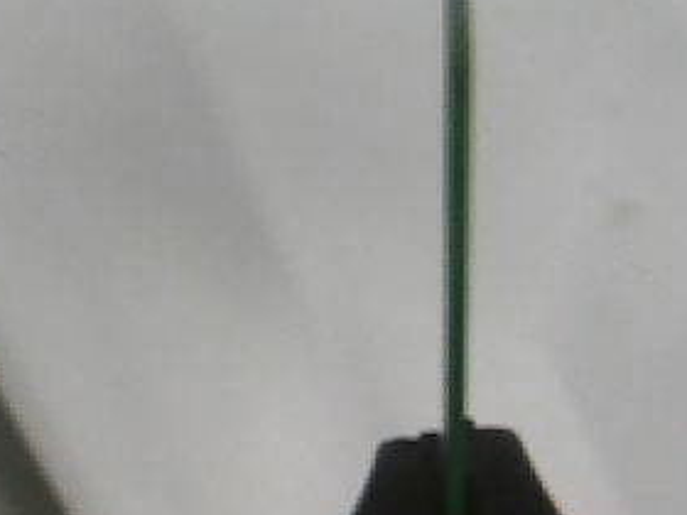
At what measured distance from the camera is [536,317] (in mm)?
213

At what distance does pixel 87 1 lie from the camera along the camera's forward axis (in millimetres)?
233

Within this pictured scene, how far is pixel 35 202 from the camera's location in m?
0.231

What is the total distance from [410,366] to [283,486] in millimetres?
31

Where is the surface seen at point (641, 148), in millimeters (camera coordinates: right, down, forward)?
(53, -19, 212)

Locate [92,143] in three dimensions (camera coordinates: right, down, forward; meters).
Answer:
(-0.047, -0.021, 0.230)

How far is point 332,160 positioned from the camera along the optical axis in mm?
222

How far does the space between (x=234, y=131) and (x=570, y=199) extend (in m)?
0.063

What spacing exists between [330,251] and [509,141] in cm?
3.8

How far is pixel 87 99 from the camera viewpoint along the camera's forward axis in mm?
231

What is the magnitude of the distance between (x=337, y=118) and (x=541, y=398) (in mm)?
63

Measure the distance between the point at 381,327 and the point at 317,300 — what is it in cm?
1.3

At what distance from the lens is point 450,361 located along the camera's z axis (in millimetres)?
212

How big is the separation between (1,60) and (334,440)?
9.6 centimetres

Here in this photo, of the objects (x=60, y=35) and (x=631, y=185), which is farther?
(x=60, y=35)

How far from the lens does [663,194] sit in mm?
211

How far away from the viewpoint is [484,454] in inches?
4.24

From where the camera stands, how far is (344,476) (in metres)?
0.216

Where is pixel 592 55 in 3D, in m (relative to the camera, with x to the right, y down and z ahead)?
(0.045, -0.037, 0.215)
